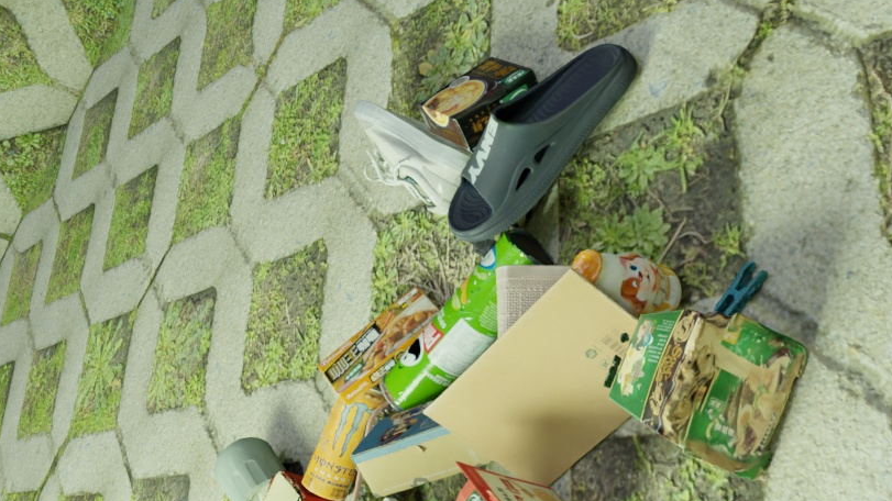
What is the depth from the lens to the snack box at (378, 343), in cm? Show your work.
Edges: (331, 386), (434, 303)
Physical span parallel to the image plane ≈ 15.5 cm
Span in pixels = √((434 − 331)² + (386 − 303)²) = 132 px
Focal length ≈ 1010 px
Depth = focal length × physical span / span in pixels = 1010 × 15.5 / 132 = 118.6 cm
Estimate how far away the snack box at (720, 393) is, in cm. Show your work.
Edges: (628, 347), (783, 416)
Physical span parallel to the image plane ≈ 14.0 cm
Span in pixels = √((783 − 628)² + (416 − 347)²) = 170 px
Depth = focal length × physical span / span in pixels = 1010 × 14.0 / 170 = 83.2 cm
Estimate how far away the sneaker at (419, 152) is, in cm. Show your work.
Edges: (353, 109), (463, 170)
Physical span parallel to the image plane ≈ 16.0 cm
Span in pixels = √((463 − 353)² + (170 − 109)²) = 126 px
Depth = focal length × physical span / span in pixels = 1010 × 16.0 / 126 = 128.3 cm
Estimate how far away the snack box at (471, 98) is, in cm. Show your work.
Edges: (510, 62), (436, 135)
Physical span parallel to the image plane ≈ 12.1 cm
Span in pixels = √((510 − 436)² + (135 − 62)²) = 104 px
Depth = focal length × physical span / span in pixels = 1010 × 12.1 / 104 = 117.5 cm
